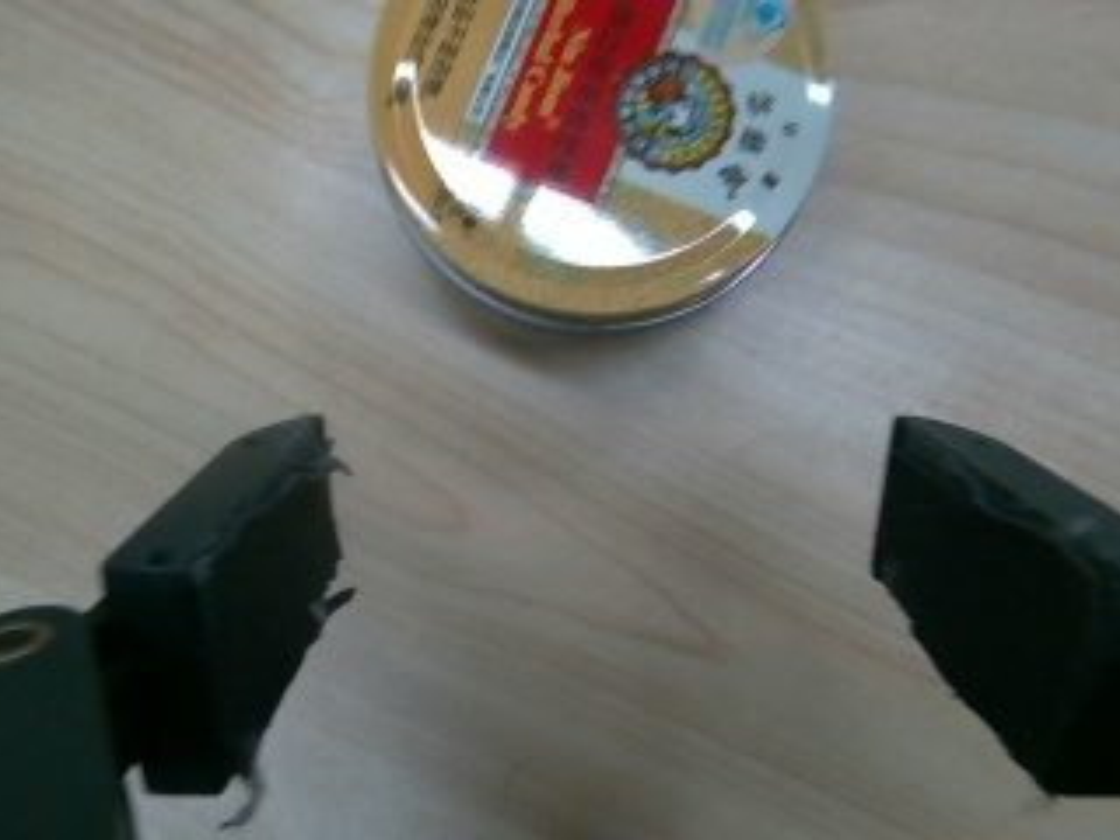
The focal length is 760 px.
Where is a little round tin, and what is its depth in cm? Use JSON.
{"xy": [600, 131], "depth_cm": 11.1}
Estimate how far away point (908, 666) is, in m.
0.13
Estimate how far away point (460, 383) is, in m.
0.13
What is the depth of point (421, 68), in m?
0.11
